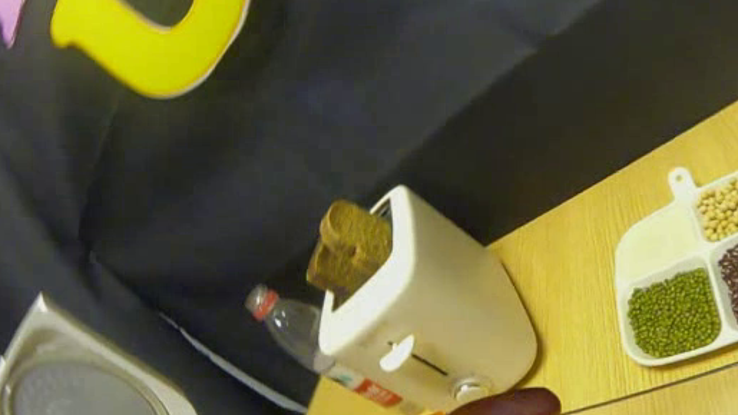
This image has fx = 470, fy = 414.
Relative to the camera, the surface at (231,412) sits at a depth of 779 millimeters.
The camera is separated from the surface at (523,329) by 373 millimeters.
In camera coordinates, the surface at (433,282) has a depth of 335 millimeters.
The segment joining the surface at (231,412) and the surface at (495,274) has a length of 650 millimeters.
